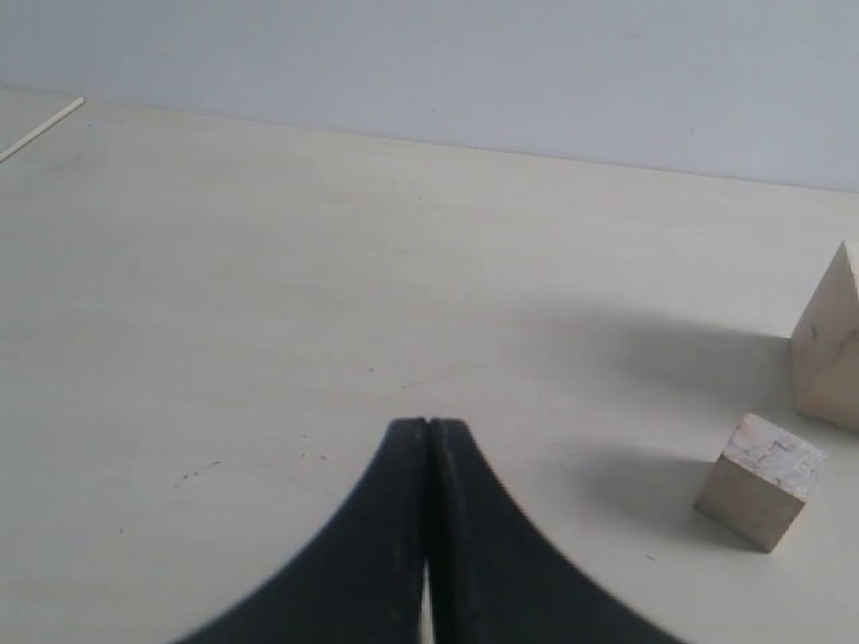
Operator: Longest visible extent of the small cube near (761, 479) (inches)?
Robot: Around 2.1 inches long.
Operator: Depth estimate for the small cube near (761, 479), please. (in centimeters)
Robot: 29.7 centimeters.
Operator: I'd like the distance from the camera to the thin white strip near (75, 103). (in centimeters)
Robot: The depth is 64.5 centimeters.
